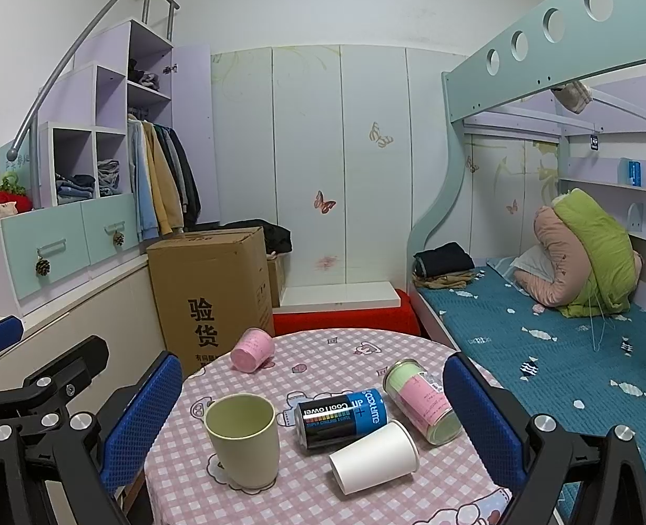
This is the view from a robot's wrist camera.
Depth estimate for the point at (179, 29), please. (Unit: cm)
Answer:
155 cm.
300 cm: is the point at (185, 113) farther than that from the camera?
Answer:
No.
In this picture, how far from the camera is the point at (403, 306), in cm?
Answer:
166 cm.
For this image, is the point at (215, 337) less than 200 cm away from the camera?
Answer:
Yes.
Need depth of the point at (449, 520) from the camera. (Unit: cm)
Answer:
25 cm.
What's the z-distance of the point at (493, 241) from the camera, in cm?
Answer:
191 cm.
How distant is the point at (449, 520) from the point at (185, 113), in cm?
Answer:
202 cm.
